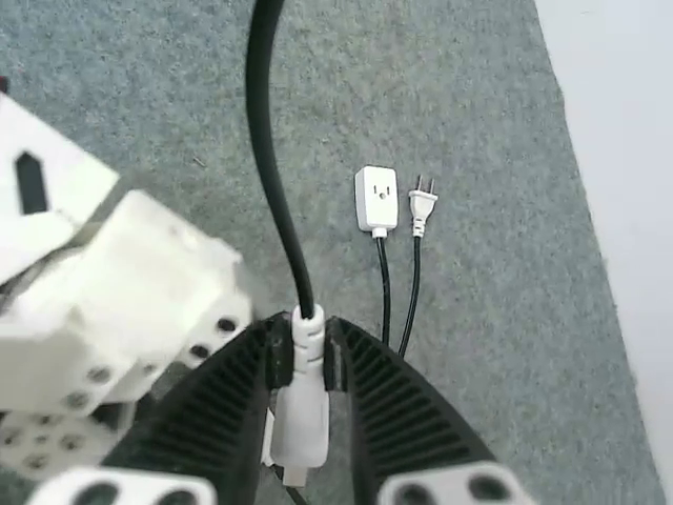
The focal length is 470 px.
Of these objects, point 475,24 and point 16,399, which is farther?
point 475,24

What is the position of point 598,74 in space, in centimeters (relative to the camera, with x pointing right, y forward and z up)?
(25.5, 48.1, 18.1)

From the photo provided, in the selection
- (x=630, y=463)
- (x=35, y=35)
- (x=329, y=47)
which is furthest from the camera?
(x=630, y=463)

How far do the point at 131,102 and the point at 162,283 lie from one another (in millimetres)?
260

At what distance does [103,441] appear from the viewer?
128mm

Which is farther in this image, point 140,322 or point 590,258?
point 590,258

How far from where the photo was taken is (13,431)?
0.374 ft

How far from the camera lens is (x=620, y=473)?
0.461 m

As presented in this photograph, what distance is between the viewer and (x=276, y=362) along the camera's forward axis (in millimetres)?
117

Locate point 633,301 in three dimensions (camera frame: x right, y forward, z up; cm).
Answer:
(29.1, 48.4, -4.9)

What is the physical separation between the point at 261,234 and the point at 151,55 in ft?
0.488

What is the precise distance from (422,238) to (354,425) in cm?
32.7

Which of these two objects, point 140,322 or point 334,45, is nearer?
point 140,322

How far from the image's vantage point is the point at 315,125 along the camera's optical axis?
0.386 m

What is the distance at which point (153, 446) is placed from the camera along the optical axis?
80 millimetres

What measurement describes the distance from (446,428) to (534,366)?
0.390m

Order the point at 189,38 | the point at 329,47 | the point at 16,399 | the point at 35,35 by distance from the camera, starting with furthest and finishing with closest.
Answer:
the point at 329,47, the point at 189,38, the point at 35,35, the point at 16,399

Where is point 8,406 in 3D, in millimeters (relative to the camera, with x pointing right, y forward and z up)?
(-73, 103, -33)

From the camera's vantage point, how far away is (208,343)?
4.95 inches

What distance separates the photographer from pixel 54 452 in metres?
0.120

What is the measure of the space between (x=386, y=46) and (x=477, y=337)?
0.272 metres

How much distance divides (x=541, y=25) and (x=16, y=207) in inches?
22.04

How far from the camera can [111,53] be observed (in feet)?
1.081
